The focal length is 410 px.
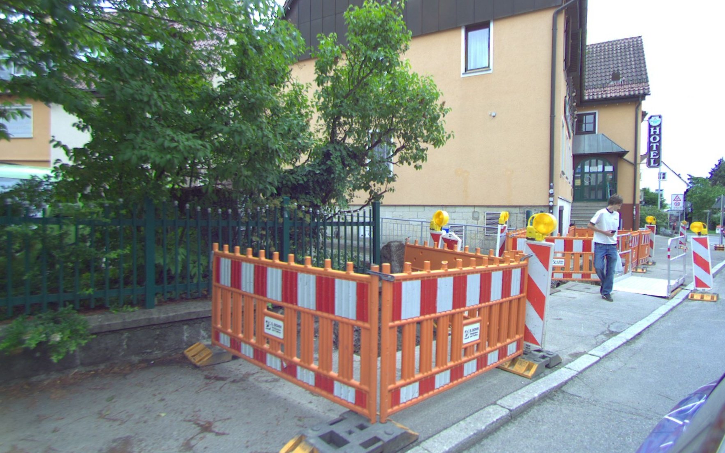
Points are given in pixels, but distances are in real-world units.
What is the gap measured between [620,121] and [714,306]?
17.4 metres

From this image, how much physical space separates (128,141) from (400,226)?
33.4 feet

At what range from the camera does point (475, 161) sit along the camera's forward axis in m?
11.9

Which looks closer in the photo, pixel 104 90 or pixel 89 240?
pixel 104 90

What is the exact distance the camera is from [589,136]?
68.8ft

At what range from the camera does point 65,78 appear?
3.22 m

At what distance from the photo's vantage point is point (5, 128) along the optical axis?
4.74 metres

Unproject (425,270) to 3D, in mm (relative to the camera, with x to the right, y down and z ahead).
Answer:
(862, 582, 5668)

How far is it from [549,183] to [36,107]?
75.3 feet

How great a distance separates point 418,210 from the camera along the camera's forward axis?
1285cm

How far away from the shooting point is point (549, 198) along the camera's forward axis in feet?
36.1

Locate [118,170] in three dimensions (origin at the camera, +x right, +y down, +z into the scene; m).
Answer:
(-2.66, -0.58, 4.37)

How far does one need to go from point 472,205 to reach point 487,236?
3.18 ft

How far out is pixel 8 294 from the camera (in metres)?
3.59

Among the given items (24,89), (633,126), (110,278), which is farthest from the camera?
(633,126)

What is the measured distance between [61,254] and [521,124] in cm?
1087

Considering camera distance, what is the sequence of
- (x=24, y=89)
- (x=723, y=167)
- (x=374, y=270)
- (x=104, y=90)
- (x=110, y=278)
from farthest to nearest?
(x=723, y=167) → (x=374, y=270) → (x=110, y=278) → (x=24, y=89) → (x=104, y=90)

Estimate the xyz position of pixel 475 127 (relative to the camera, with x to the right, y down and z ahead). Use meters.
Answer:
(3.27, -2.76, 11.85)

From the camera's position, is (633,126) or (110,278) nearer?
(110,278)

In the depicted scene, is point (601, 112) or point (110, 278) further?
point (601, 112)

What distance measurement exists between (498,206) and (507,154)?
4.66ft

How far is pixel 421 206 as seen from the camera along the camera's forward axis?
12783 mm

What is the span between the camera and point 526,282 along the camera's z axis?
966 cm
